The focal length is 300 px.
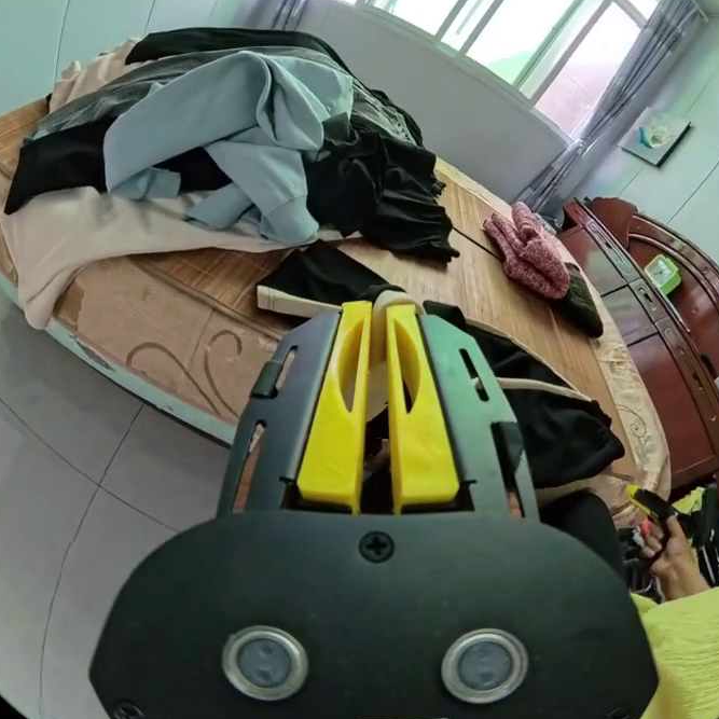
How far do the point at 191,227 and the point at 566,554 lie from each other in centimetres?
50.7

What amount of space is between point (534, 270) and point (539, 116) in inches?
81.81

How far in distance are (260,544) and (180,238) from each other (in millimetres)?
451

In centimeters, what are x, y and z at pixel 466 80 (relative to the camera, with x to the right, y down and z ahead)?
(81.0, -211.3, 159.1)

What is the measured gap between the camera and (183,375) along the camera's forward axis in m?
0.391

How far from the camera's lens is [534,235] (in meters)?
0.850

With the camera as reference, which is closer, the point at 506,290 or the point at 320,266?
the point at 320,266

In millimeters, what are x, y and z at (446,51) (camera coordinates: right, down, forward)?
(641, -2294, 1451)

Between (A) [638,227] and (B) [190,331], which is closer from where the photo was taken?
(B) [190,331]

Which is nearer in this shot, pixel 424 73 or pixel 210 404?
pixel 210 404

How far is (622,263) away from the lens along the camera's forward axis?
1.221 m

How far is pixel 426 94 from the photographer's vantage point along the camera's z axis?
173.1 centimetres

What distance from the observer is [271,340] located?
0.399 metres

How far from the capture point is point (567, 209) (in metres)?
1.797

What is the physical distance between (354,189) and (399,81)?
213.2cm

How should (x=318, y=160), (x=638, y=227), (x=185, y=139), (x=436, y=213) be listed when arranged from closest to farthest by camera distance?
(x=185, y=139) → (x=318, y=160) → (x=436, y=213) → (x=638, y=227)

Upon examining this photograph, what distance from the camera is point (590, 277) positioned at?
1368 mm

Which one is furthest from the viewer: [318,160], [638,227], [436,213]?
[638,227]

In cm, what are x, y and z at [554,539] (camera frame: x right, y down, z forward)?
(3.8, 3.8, 4.9)

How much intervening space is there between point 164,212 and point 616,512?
1.229 m

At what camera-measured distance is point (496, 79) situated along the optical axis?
1.543 meters

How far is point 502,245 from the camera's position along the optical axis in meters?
0.941

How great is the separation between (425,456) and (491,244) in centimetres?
114.6
